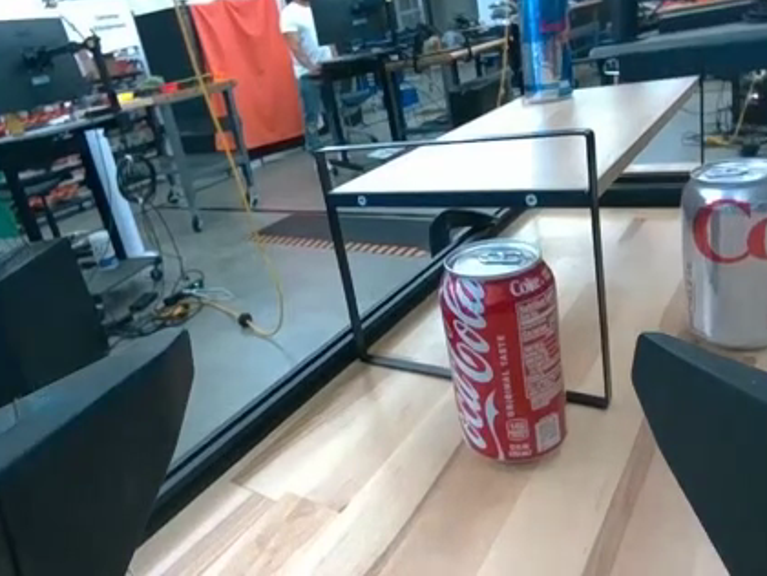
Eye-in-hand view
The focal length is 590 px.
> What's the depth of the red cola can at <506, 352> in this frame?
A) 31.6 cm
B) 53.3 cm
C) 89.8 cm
A
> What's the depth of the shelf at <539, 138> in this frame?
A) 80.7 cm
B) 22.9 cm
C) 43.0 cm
C
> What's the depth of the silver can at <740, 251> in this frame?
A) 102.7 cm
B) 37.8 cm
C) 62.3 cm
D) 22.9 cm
B
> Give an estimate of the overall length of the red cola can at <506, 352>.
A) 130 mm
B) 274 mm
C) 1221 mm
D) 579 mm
A
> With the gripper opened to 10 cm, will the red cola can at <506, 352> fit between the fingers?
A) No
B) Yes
B
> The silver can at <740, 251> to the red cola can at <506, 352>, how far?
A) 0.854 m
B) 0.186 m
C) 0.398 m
B
